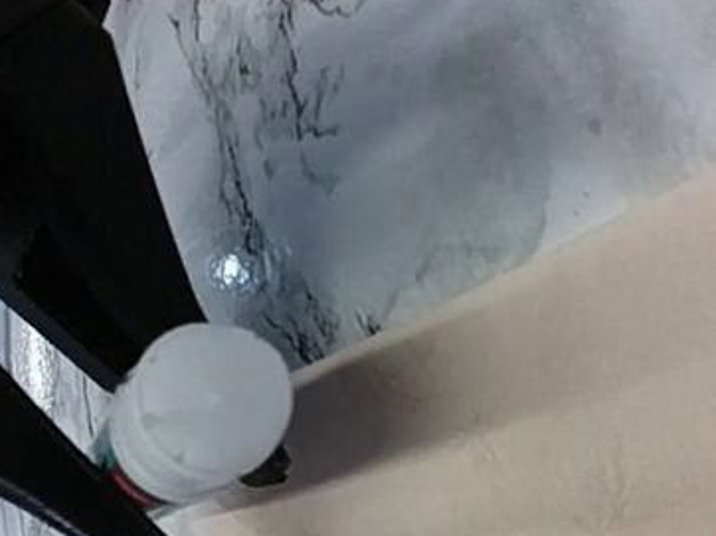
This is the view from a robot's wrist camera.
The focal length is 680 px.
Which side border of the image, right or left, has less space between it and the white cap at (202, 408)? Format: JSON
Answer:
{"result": "left"}
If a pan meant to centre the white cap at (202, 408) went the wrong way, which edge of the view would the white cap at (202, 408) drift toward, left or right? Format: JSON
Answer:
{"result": "left"}
